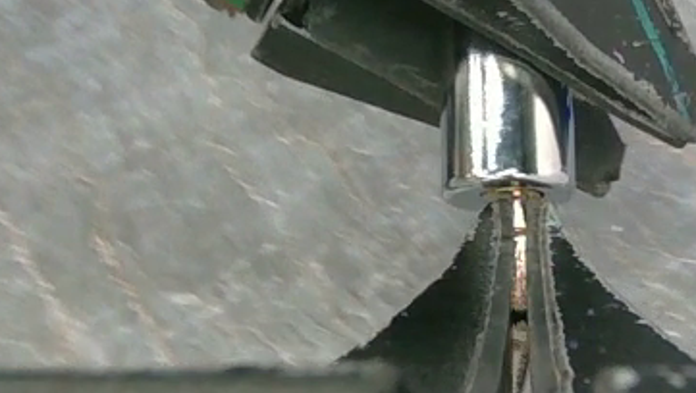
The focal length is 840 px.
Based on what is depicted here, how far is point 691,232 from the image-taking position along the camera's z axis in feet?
1.100

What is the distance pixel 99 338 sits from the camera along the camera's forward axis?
329 millimetres

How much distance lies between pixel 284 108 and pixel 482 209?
25.5 cm

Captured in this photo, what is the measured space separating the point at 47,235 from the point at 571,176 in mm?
260

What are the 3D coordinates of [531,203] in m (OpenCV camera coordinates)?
(0.031, 0.001, 0.137)

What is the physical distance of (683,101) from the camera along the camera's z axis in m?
0.141

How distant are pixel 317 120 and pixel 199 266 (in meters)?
0.082

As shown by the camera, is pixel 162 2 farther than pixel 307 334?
Yes

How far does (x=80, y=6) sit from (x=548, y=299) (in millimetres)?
376

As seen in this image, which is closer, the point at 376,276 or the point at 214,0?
the point at 214,0

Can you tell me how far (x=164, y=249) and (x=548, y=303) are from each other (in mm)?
268

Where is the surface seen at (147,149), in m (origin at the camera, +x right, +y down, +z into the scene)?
(-0.081, -0.021, 0.375)

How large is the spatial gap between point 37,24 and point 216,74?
0.090 m

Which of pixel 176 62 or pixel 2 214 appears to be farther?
pixel 176 62

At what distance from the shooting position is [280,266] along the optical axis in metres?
0.340

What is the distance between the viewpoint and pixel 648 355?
7.8 cm

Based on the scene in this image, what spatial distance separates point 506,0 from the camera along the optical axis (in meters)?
0.130

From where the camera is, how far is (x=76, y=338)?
0.329m

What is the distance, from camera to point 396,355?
83 millimetres

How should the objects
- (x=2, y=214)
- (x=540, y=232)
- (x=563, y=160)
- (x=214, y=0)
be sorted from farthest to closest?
(x=2, y=214), (x=214, y=0), (x=563, y=160), (x=540, y=232)

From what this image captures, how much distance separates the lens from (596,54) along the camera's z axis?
0.447 feet

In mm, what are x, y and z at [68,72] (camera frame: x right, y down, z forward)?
(-121, -57, 403)

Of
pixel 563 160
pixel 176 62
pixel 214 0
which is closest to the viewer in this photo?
pixel 563 160
